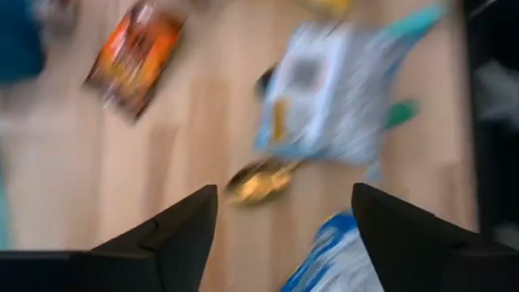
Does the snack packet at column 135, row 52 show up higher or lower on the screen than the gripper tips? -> higher
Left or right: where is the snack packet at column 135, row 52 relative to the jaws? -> left
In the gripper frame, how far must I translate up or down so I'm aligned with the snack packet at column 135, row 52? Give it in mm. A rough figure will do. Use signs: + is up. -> +57
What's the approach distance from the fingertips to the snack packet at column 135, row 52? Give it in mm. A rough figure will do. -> 188
